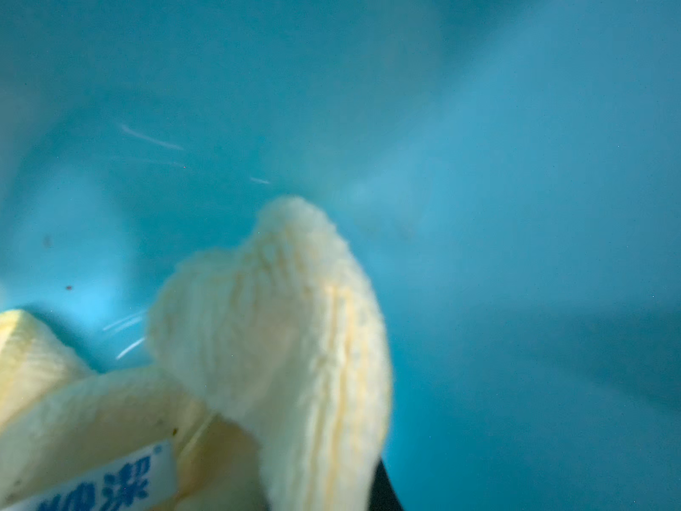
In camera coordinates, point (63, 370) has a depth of four inches.
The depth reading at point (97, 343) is four inches.
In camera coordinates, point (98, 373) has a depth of four inches.
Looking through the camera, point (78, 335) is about four inches away.
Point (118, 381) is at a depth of four inches.
